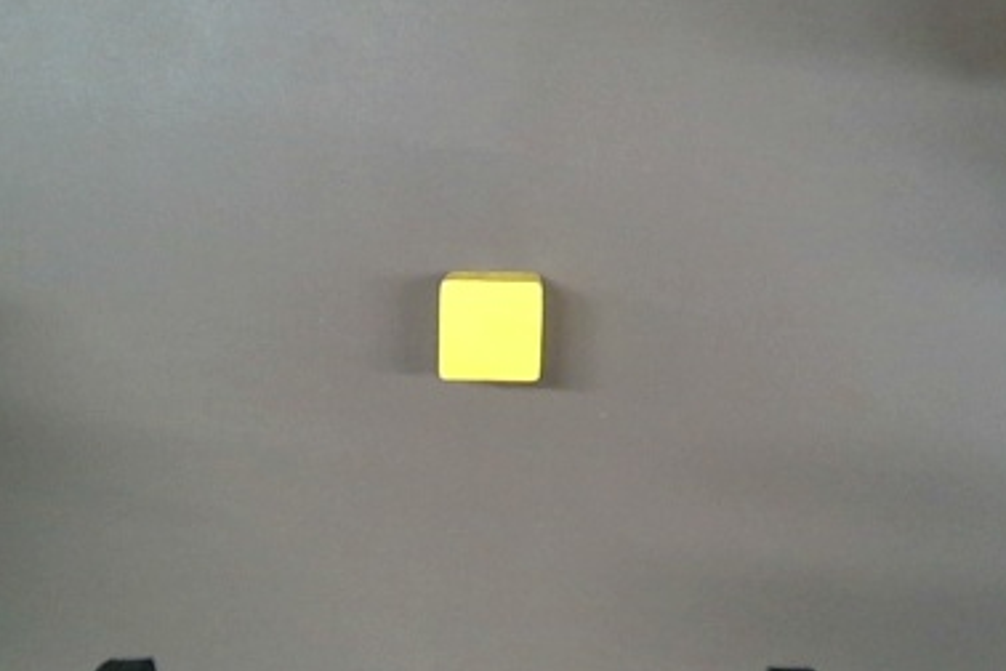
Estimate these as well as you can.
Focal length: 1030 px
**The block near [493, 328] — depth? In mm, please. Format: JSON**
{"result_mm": 496}

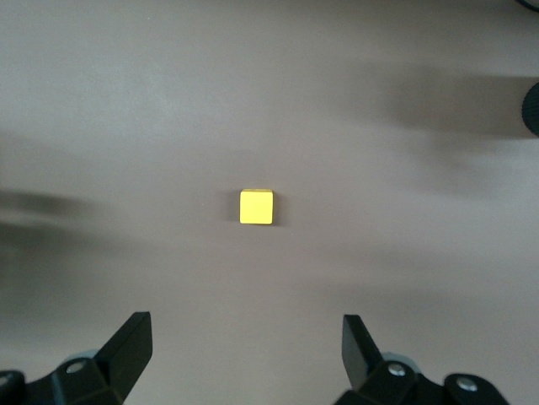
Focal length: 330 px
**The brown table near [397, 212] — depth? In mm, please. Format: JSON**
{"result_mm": 539}

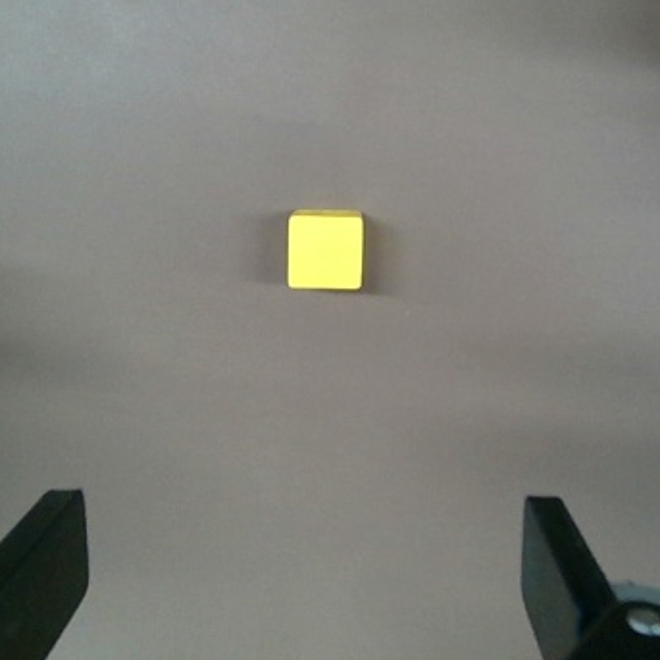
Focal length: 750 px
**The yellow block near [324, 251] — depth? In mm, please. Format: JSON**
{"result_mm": 497}

